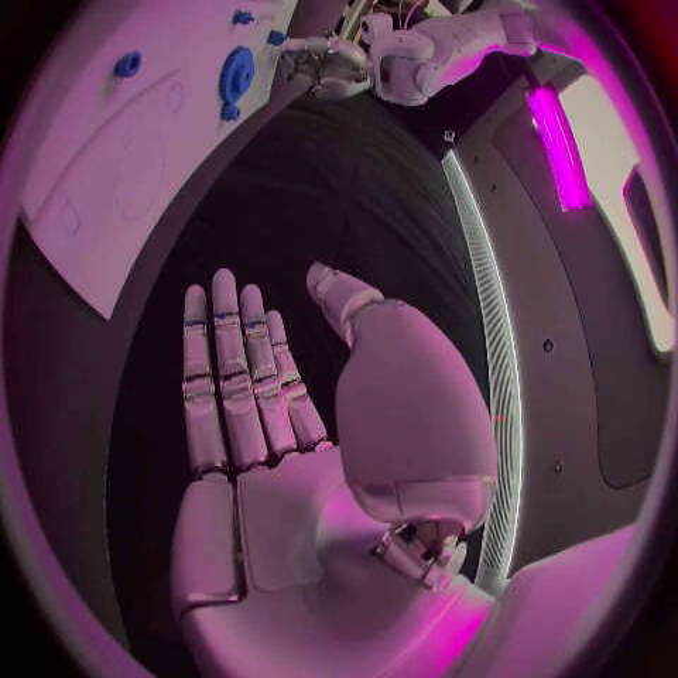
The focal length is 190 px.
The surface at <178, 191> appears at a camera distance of 0.150 m.
